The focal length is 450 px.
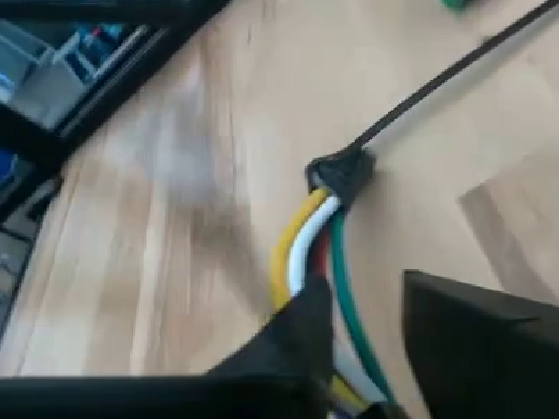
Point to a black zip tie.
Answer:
(339, 174)

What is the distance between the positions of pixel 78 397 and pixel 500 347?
0.179ft

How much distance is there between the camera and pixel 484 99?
0.477ft

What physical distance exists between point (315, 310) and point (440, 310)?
0.023 metres

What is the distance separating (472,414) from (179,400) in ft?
0.183

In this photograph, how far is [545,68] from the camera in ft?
0.438

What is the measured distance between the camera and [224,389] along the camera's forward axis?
3.7 cm

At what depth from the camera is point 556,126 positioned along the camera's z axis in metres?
0.123

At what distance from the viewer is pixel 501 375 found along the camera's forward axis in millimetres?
62

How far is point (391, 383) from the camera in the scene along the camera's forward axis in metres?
0.124

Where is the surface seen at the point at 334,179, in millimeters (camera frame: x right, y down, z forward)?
(20, -10, 156)

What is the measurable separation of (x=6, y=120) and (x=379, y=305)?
1.590ft

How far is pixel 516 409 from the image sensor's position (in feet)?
0.194

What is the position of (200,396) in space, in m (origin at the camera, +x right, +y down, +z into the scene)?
(-0.006, 0.015, 0.037)

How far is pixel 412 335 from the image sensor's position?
0.095 meters
